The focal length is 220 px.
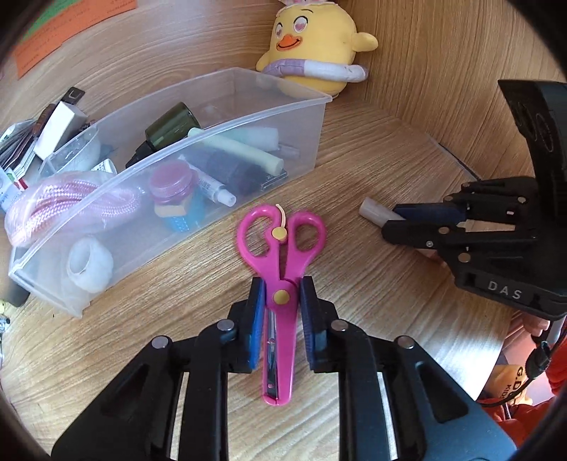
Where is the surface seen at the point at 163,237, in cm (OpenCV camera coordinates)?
(-8.3, 0.6, 13.4)

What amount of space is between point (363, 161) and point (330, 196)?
0.070 meters

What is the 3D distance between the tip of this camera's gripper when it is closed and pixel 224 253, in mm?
48

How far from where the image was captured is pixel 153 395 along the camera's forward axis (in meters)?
0.041

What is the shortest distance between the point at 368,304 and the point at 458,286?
5.8 cm

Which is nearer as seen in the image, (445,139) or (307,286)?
(307,286)

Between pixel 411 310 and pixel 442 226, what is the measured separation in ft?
0.192

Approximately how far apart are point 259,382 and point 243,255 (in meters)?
0.080

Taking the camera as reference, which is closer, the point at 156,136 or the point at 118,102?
the point at 156,136

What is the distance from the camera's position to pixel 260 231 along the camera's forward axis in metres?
0.158

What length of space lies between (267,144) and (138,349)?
16.3 centimetres

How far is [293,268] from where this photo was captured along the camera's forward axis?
131 mm

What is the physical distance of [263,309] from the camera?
104 mm

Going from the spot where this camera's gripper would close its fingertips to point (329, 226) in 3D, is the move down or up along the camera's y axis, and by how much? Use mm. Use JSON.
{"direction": "up", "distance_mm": 37}

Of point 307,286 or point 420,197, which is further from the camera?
point 420,197

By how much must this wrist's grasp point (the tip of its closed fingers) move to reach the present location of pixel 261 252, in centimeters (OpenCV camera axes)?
(-1.5, -1.9, 1.7)

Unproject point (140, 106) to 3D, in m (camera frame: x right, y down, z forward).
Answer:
(-0.155, -0.133, 0.171)

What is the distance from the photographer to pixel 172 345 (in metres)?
0.065

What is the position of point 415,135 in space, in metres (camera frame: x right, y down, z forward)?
(0.197, -0.141, 0.260)

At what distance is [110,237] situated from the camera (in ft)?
0.330

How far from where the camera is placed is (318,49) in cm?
21.3

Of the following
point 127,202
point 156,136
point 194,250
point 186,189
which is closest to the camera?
point 127,202

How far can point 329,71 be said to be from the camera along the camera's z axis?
215mm

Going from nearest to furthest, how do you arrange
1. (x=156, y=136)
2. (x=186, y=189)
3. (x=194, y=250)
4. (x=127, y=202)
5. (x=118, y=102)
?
(x=127, y=202) → (x=186, y=189) → (x=194, y=250) → (x=156, y=136) → (x=118, y=102)

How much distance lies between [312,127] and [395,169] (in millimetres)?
112

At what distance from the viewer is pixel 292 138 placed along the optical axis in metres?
0.149

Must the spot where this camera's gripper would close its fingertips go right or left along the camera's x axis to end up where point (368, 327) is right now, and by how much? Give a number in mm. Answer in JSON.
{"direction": "right", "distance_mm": 52}
